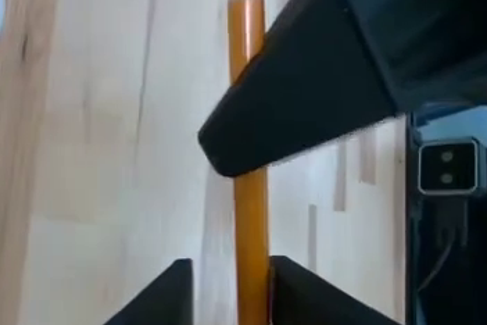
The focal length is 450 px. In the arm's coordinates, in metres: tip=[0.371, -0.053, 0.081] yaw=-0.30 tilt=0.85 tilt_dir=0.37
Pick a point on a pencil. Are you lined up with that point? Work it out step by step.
Pencil: at (246, 27)
Going straight down, the gripper lands at: (69, 271)
Gap right in the image: about -0.014 m (as if seen from straight overhead; perspective puts the point's pixel right of the landing spot)
Gap up in the image: about 0.051 m
Image right, in the arm's axes = (cos(yaw), sin(yaw)) = (cos(-0.30), sin(-0.30)) = (0.955, -0.296)
Image up, in the arm's axes = (-sin(yaw), cos(yaw)) = (0.296, 0.955)
Move = gap right * image right + gap up * image up = -0.014 * (0.955, -0.296) + 0.051 * (0.296, 0.955) = (0.002, 0.053) m
Goal = tip + move = (0.371, -0.053) + (0.002, 0.053) = (0.373, 0.000) m
Length of the move = sqrt(0.002^2 + 0.053^2) = 0.053 m
Lined up (within 0.02 m)? 0.053 >= 0.02, so no
